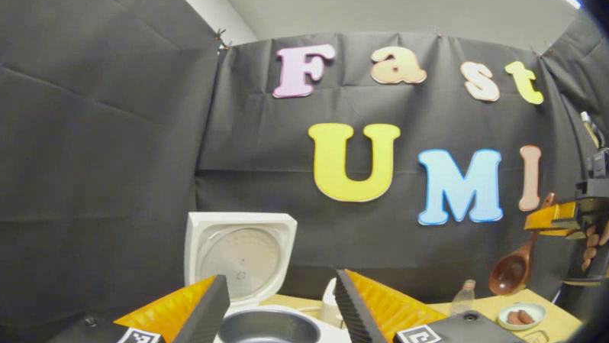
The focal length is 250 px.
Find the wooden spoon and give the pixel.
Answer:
(513,266)

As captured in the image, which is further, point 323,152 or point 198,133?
point 198,133

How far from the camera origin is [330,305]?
0.517 m

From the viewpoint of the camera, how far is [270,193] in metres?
0.954

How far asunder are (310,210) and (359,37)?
3.317ft

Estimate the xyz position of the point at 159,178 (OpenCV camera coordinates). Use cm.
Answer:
(-57.2, 3.3, 83.9)

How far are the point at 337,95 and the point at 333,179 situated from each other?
0.418m

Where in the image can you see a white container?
[330, 303]

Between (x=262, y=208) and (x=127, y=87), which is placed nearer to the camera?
(x=127, y=87)

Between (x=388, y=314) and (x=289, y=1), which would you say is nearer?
(x=388, y=314)

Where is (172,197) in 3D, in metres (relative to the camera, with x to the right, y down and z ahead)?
(-0.554, 0.127, 0.910)

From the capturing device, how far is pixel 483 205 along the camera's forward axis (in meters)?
0.764

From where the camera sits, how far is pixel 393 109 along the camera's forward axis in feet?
3.048

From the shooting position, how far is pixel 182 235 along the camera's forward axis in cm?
96.4

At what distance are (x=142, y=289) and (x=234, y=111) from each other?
0.982 metres

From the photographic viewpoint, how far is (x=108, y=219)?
23.37 inches

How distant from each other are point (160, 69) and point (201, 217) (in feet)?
2.602

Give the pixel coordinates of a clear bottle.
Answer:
(465, 296)

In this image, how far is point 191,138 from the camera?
1.031 m

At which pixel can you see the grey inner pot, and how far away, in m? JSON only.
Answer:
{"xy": [269, 334], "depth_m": 0.471}

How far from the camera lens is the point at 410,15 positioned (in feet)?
6.430
